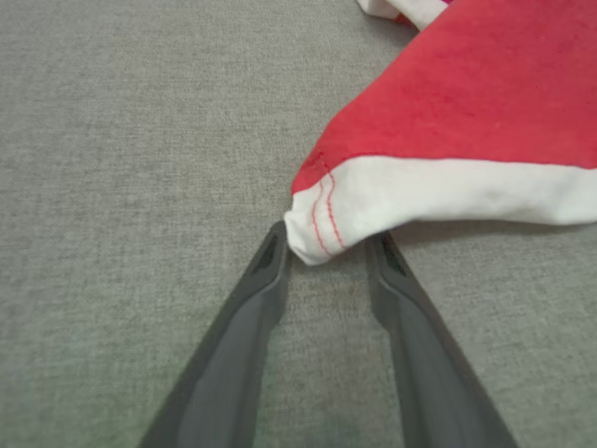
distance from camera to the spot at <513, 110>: 11 cm
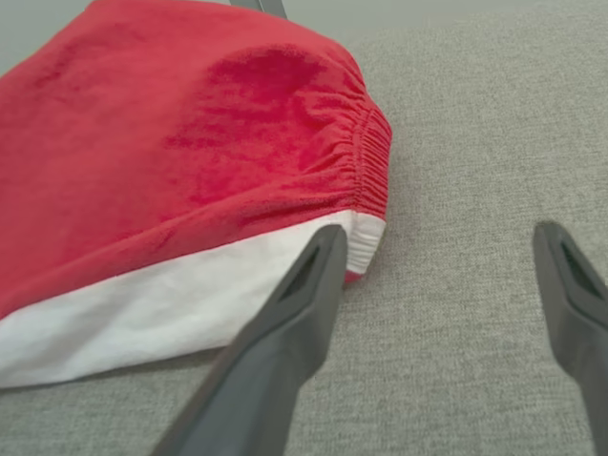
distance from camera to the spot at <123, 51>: 21 cm
